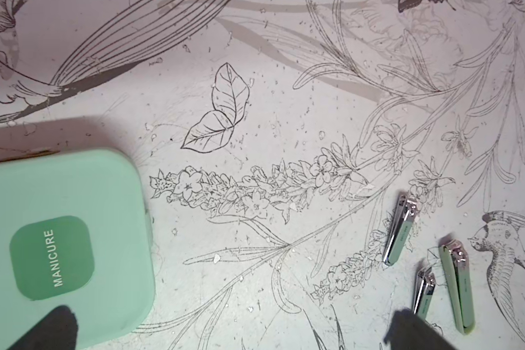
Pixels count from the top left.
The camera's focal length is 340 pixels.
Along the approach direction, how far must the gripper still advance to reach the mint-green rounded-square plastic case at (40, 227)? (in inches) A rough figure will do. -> 3
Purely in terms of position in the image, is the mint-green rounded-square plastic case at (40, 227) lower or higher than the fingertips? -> higher
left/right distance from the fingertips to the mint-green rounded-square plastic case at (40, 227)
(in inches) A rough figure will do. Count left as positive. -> +4
